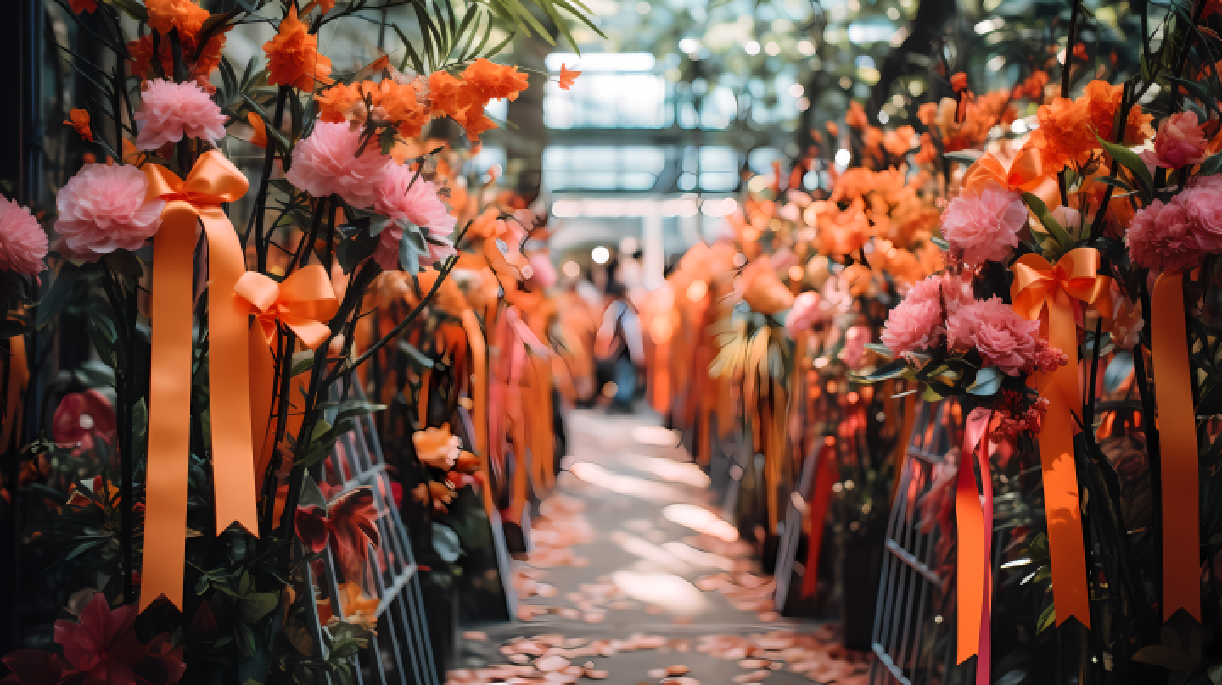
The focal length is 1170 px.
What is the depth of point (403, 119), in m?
1.196
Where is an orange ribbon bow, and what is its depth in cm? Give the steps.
Location: (179, 368)
Edges: (179, 606), (202, 155)
Size in the image = √((202 - 179)² + (606 - 155)²) = 452 px
Real size ≈ 45.4 cm
Depth = focal length × real size / size in the image = 1170 × 45.4 / 452 = 117.5 cm
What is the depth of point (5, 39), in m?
1.630
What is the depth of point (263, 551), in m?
1.276
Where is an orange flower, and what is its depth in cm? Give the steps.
Location: (167, 58)
Edges: (128, 51), (219, 60)
Size in the image = √((219 - 128)² + (60 - 51)²) = 91 px
Real size ≈ 9.8 cm
Depth = focal length × real size / size in the image = 1170 × 9.8 / 91 = 126.0 cm
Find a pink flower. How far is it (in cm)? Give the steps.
Location: (106, 211)
Edges: (56, 224), (163, 200)
Size in the image = √((163 - 56)² + (224 - 200)²) = 110 px
Real size ≈ 10.5 cm
Depth = focal length × real size / size in the image = 1170 × 10.5 / 110 = 111.7 cm
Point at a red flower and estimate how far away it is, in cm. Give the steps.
Location: (343, 529)
Edges: (308, 506), (367, 550)
Size in the image = √((367 - 308)² + (550 - 506)²) = 74 px
Real size ≈ 8.9 cm
Depth = focal length × real size / size in the image = 1170 × 8.9 / 74 = 140.7 cm
